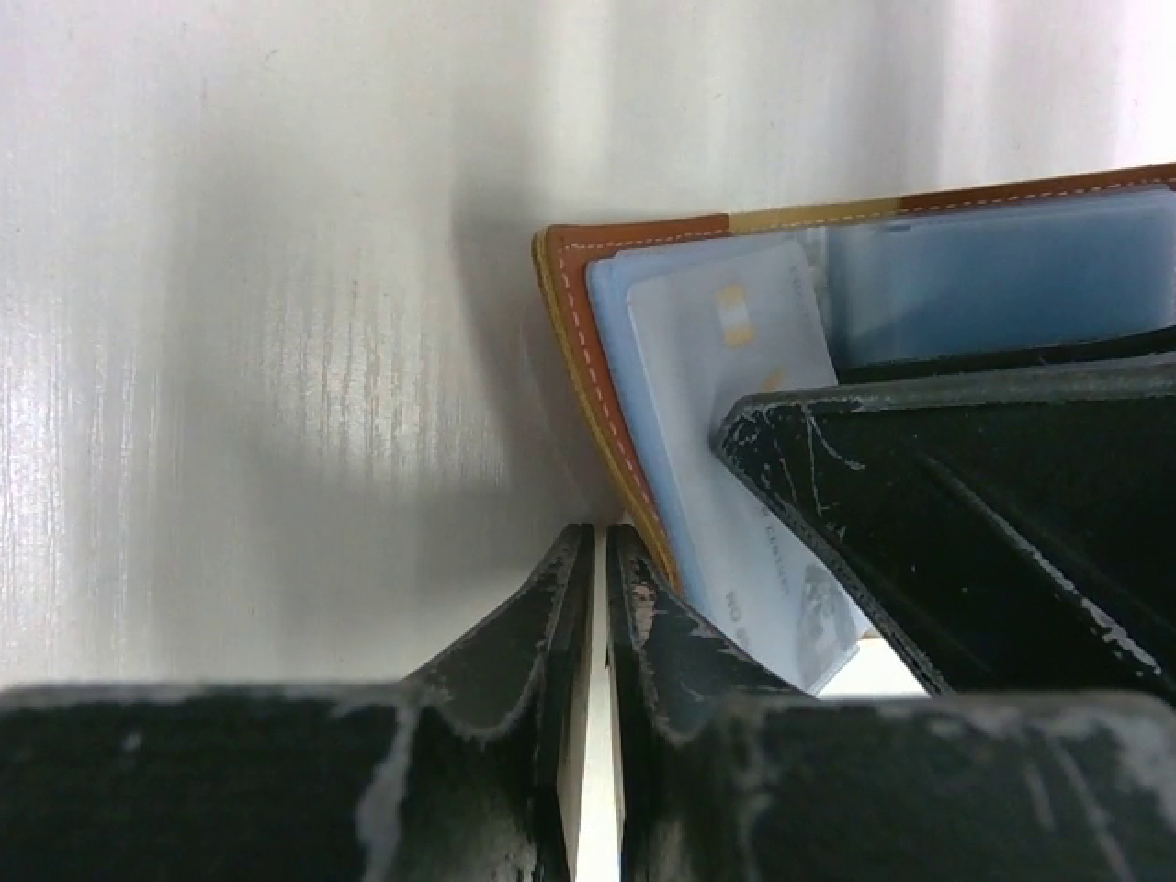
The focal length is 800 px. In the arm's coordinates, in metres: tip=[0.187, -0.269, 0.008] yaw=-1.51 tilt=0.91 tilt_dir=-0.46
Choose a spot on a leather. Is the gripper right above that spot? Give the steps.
Leather: at (568, 247)
Where the gripper would land: (588, 539)
Offset right in the image ≈ -0.012 m
Offset up in the image ≈ 0.052 m
Image right, in the arm's axes = (cos(yaw), sin(yaw)) = (cos(-1.51), sin(-1.51)) = (0.061, -0.998)
Image up, in the arm's axes = (-sin(yaw), cos(yaw)) = (0.998, 0.061)
Move = offset right × image right + offset up × image up = -0.012 × (0.061, -0.998) + 0.052 × (0.998, 0.061) = (0.051, 0.015) m
New position = tip + move = (0.187, -0.269) + (0.051, 0.015) = (0.238, -0.254) m
Length of the move = √(0.051² + 0.015²) = 0.053 m
Lined up (within 0.02 m)? 0.053 ≥ 0.02, so no
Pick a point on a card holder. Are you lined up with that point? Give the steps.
Card holder: at (963, 258)
Where the gripper would land: (588, 539)
Offset right in the image ≈ 0.068 m
Offset up in the image ≈ 0.053 m
Image right, in the arm's axes = (cos(yaw), sin(yaw)) = (cos(-1.51), sin(-1.51)) = (0.061, -0.998)
Image up, in the arm's axes = (-sin(yaw), cos(yaw)) = (0.998, 0.061)
Move = offset right × image right + offset up × image up = 0.068 × (0.061, -0.998) + 0.053 × (0.998, 0.061) = (0.057, -0.065) m
New position = tip + move = (0.187, -0.269) + (0.057, -0.065) = (0.244, -0.334) m
Length of the move = √(0.057² + (-0.065)²) = 0.086 m
Lined up (within 0.02 m)? 0.086 ≥ 0.02, so no
